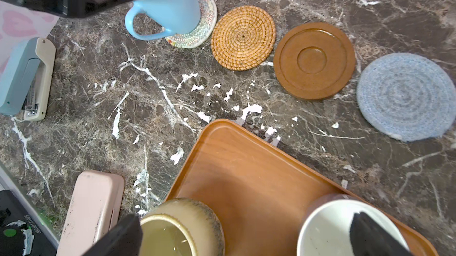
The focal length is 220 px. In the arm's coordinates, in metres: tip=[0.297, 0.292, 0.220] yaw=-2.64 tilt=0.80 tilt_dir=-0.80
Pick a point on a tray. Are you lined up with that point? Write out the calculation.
Tray: at (256, 186)
Where the gripper would land if lowered vertically: (283, 189)
Offset right in the picture ≈ -0.037 m
Offset up in the picture ≈ 0.004 m
Picture right, in the arm's axes = (cos(yaw), sin(yaw)) = (cos(-2.64), sin(-2.64)) = (-0.877, -0.481)
Picture up, in the arm's axes = (-sin(yaw), cos(yaw)) = (0.481, -0.877)
Move = offset right * picture right + offset up * picture up = -0.037 * (-0.877, -0.481) + 0.004 * (0.481, -0.877) = (0.034, 0.014) m
New position = tip + move = (0.297, 0.292) + (0.034, 0.014) = (0.331, 0.306) m
Distance to move = sqrt(0.034^2 + 0.014^2) = 0.037 m
Lined up (within 0.02 m)? 0.037 >= 0.02, so no
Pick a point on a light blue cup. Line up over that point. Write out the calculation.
Light blue cup: at (168, 3)
Where the gripper would land if lowered vertically: (283, 189)
Offset right in the picture ≈ -0.134 m
Offset up in the picture ≈ 0.224 m
Picture right, in the arm's axes = (cos(yaw), sin(yaw)) = (cos(-2.64), sin(-2.64)) = (-0.877, -0.481)
Picture up, in the arm's axes = (-sin(yaw), cos(yaw)) = (0.481, -0.877)
Move = offset right * picture right + offset up * picture up = -0.134 * (-0.877, -0.481) + 0.224 * (0.481, -0.877) = (0.225, -0.132) m
New position = tip + move = (0.297, 0.292) + (0.225, -0.132) = (0.522, 0.160) m
Distance to move = sqrt(0.225^2 + (-0.132)^2) = 0.261 m
Lined up already (within 0.02 m)? 0.261 >= 0.02, so no
